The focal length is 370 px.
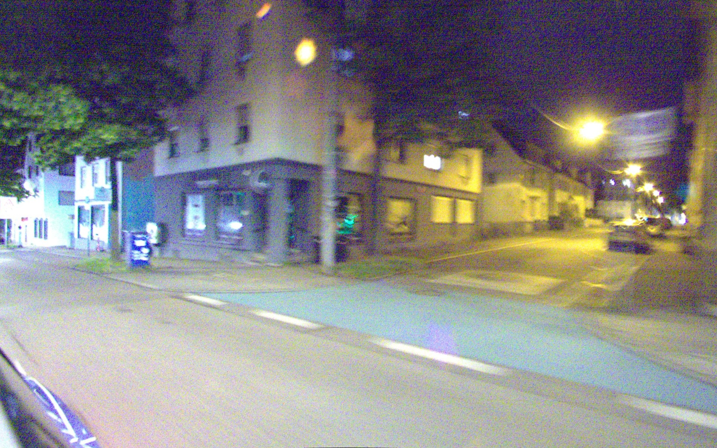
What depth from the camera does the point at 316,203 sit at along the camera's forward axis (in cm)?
1453

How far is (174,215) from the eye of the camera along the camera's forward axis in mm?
18469

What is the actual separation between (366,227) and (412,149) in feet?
17.9

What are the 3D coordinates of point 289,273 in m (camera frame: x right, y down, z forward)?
(-2.03, 1.58, 12.02)

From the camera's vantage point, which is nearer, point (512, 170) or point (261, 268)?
point (261, 268)

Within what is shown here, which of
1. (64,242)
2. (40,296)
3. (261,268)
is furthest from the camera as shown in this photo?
(64,242)

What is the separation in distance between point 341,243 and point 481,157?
1619cm

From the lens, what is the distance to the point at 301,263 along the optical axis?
45.7 ft

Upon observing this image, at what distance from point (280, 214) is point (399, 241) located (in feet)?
24.8

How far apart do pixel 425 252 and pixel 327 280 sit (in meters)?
9.46

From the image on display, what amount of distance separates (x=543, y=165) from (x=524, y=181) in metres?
6.49

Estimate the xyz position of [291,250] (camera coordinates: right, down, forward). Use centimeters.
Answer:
(-245, 107, 1473)

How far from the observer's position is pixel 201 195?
16.9m

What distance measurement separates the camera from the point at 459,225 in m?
24.1

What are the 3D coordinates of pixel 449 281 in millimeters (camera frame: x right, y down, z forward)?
(2730, 1625, 10599)

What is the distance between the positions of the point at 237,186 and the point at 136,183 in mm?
13202

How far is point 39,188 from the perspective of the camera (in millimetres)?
37058

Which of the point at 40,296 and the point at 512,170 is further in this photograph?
the point at 512,170

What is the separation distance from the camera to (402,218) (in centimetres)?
1930

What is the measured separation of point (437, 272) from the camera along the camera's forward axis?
490 inches

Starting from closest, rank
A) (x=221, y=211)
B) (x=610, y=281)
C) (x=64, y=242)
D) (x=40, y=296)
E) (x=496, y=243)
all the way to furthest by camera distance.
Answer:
(x=40, y=296) < (x=610, y=281) < (x=221, y=211) < (x=496, y=243) < (x=64, y=242)

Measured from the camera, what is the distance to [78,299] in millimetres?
8337

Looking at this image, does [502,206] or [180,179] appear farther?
[502,206]
